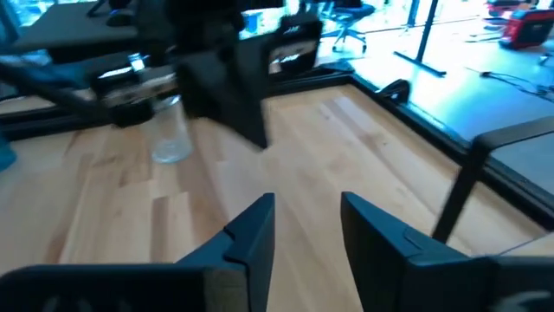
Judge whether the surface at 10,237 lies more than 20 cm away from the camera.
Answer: Yes
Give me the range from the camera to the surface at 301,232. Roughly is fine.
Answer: 31 cm
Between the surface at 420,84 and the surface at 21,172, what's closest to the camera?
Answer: The surface at 21,172
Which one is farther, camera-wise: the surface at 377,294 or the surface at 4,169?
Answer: The surface at 4,169
